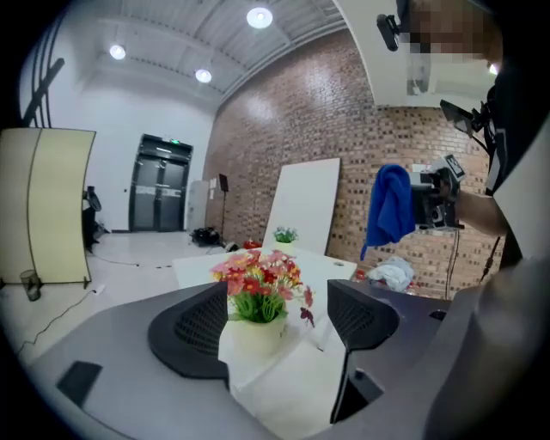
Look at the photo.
> What's nearer the camera in this picture, point <314, 285> or point <355, 266>?
point <314, 285>
> Distance of point <282, 241> from the lens? A rough figure will do.
around 819 mm
